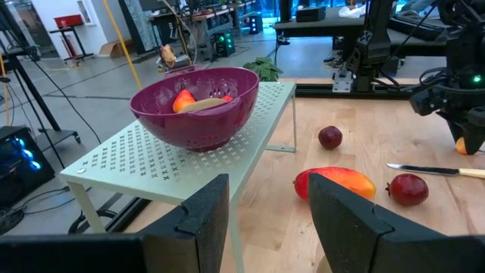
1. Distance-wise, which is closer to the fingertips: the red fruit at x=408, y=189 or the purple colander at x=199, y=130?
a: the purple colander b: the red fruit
a
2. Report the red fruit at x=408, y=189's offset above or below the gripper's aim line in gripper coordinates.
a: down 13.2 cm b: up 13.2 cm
a
